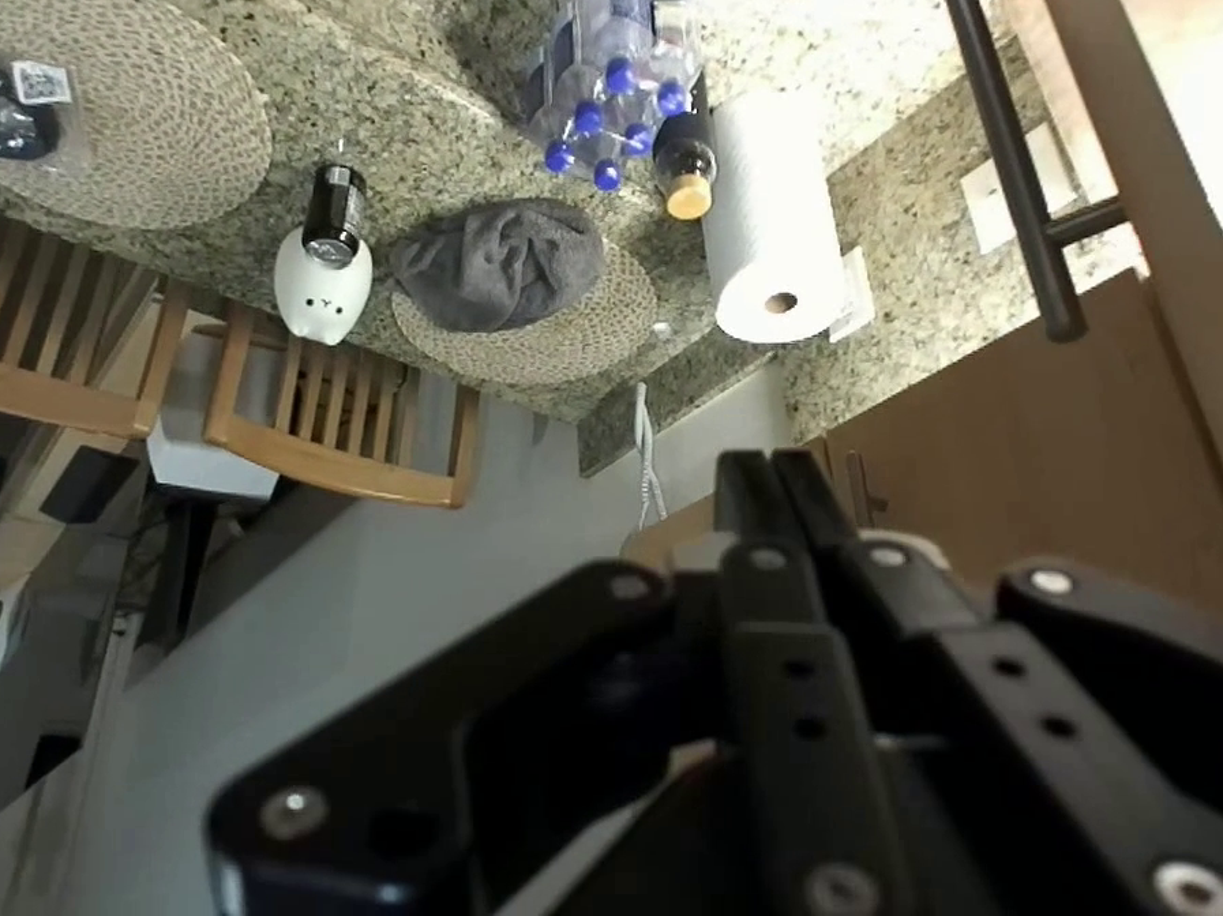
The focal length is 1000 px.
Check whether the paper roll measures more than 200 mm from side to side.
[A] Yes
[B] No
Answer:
[B]
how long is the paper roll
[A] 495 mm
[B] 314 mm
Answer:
[B]
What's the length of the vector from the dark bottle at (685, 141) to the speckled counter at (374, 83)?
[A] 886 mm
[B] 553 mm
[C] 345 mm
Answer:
[C]
